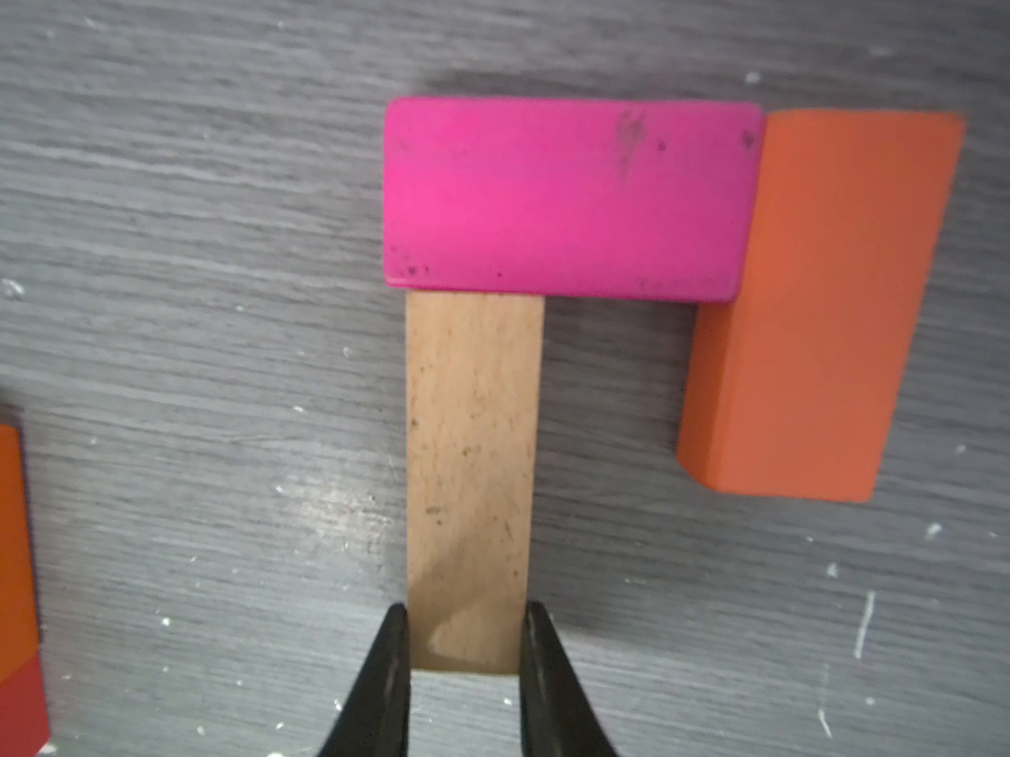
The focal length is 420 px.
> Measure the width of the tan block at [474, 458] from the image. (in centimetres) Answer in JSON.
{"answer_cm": 2.4}
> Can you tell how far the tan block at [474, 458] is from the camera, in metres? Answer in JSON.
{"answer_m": 0.079}
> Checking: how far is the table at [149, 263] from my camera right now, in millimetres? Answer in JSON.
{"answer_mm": 90}
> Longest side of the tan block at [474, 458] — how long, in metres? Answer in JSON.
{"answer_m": 0.070}
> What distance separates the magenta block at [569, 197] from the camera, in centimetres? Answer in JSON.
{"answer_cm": 6.8}
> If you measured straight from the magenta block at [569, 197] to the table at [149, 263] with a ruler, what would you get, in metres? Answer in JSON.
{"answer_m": 0.087}
